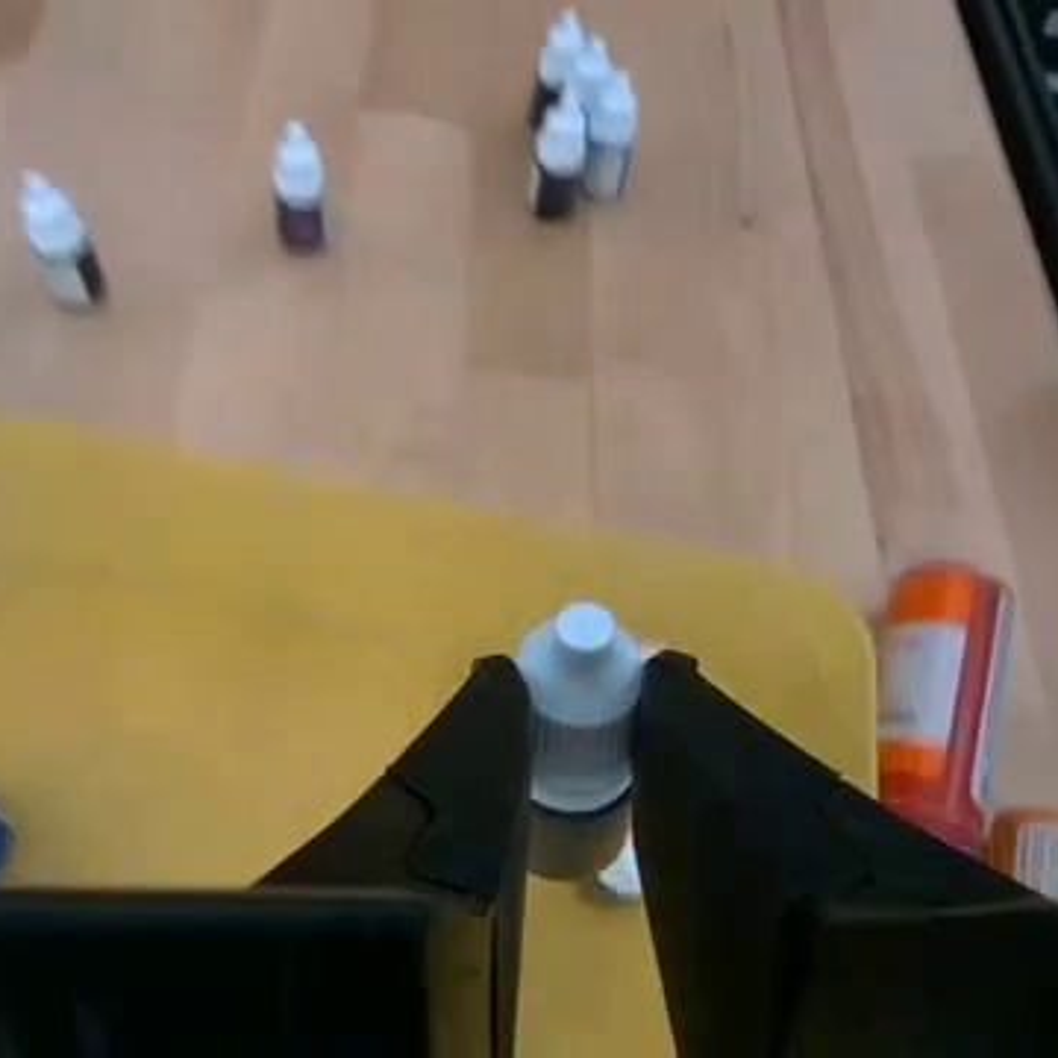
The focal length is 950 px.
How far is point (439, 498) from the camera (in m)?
0.310
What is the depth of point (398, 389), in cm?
32.8
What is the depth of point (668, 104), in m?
0.411
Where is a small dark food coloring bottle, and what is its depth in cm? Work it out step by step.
Position in the image: (298, 160)
Opposite edges: (294, 121), (303, 253)
Size in pixels = √((303 - 294)² + (253 - 121)²) = 132 px
True size ≈ 4.6 cm
Depth = focal length × true size / size in pixels = 950 × 4.6 / 132 = 33.1 cm
